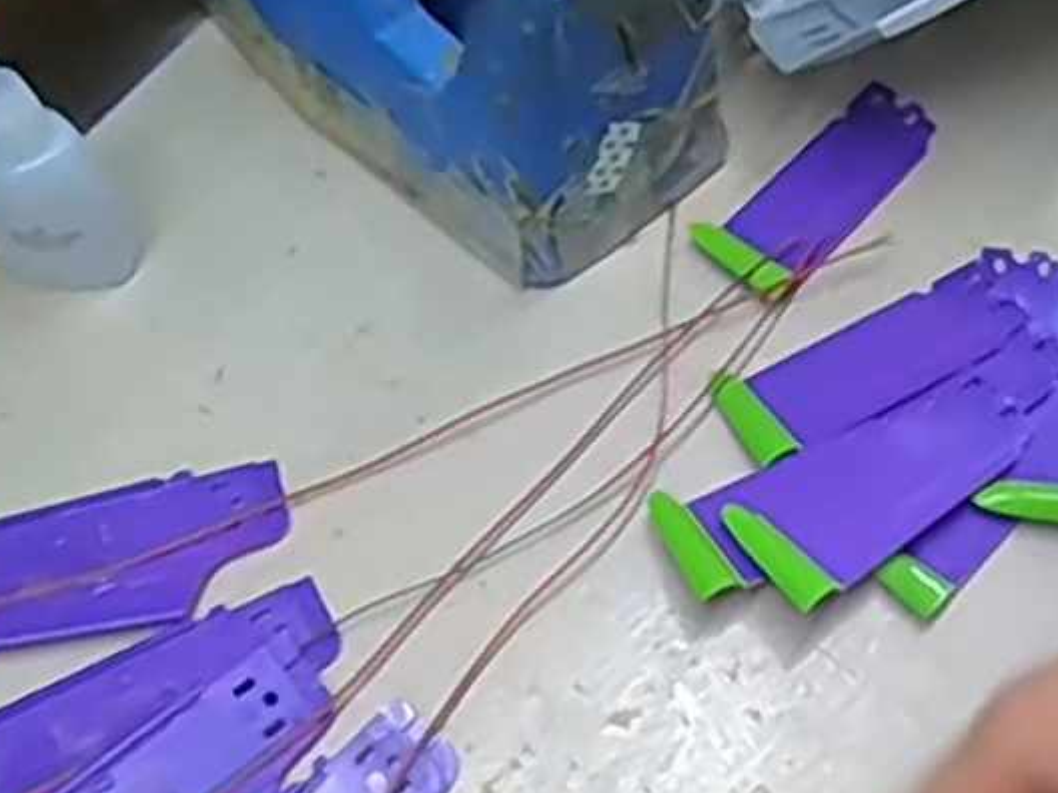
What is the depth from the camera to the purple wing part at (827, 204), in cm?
37.8
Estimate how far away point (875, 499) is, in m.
0.322
